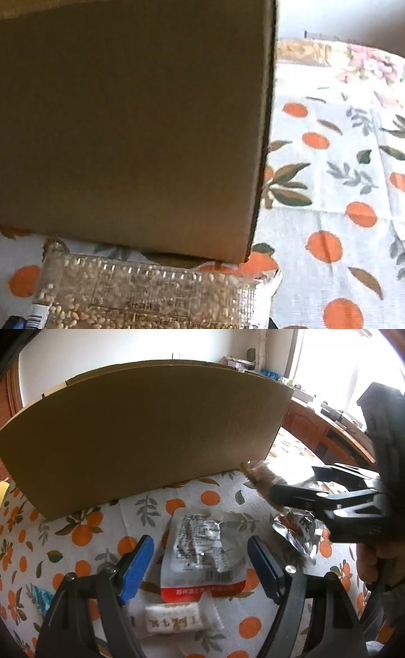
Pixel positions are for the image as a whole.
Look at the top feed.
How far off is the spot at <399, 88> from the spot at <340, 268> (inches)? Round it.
I get 38 inches.
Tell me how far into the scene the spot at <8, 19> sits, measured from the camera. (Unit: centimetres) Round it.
It's roughly 9 centimetres from the lens.
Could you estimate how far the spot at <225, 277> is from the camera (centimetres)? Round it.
Roughly 10 centimetres from the viewpoint.
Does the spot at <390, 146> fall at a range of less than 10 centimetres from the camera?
No
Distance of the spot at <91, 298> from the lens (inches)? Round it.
Maybe 4 inches.
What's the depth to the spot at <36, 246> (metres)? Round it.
About 0.17 metres from the camera.
